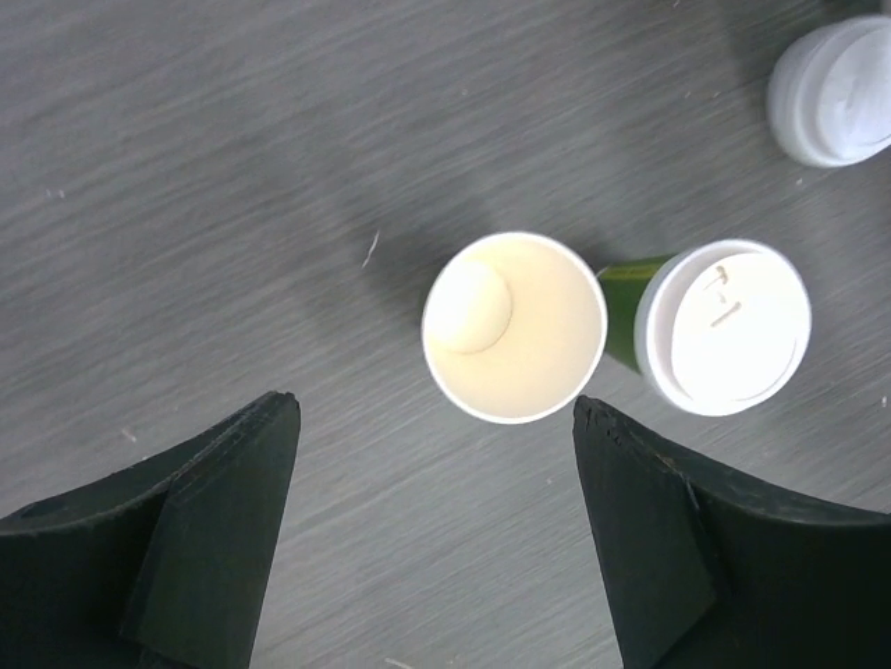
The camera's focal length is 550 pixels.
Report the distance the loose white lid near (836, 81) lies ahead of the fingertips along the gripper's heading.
26.2 centimeters.

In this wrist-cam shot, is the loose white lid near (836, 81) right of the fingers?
Yes.

